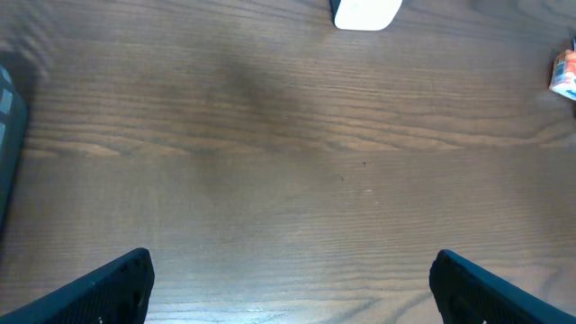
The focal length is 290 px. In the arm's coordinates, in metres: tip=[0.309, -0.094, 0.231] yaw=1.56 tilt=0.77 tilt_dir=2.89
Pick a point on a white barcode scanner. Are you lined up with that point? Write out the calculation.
White barcode scanner: at (361, 14)
Spot straight below the gripper: (238, 253)
Gap right in the picture ≈ 0.146 m
Gap up in the picture ≈ 0.319 m
Picture right, in the arm's axes = (cos(yaw), sin(yaw)) = (cos(1.56), sin(1.56)) = (0.011, 1.000)
Picture up, in the arm's axes = (-sin(yaw), cos(yaw)) = (-1.000, 0.011)
Move = gap right * picture right + gap up * picture up = 0.146 * (0.011, 1.000) + 0.319 * (-1.000, 0.011) = (-0.317, 0.150) m
Target = tip + move = (0.309, -0.094) + (-0.317, 0.150) = (-0.008, 0.056) m
Length of the move = sqrt((-0.317)^2 + 0.150^2) = 0.351 m
Lined up (within 0.02 m)? 0.351 >= 0.02, so no
